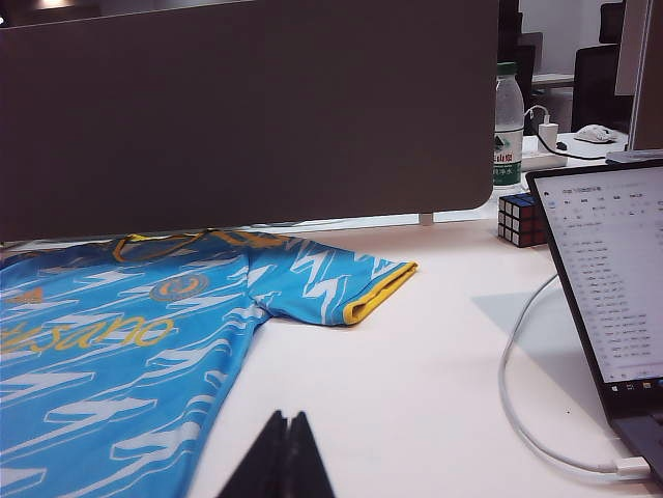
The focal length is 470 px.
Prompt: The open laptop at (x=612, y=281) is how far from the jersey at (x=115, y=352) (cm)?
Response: 46.1

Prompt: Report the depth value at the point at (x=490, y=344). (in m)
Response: 0.455

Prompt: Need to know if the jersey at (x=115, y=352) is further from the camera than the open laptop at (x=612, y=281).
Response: Yes

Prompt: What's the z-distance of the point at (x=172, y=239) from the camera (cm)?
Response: 79.7

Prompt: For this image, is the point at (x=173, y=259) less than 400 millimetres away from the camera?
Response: No

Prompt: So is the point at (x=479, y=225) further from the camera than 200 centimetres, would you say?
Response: No

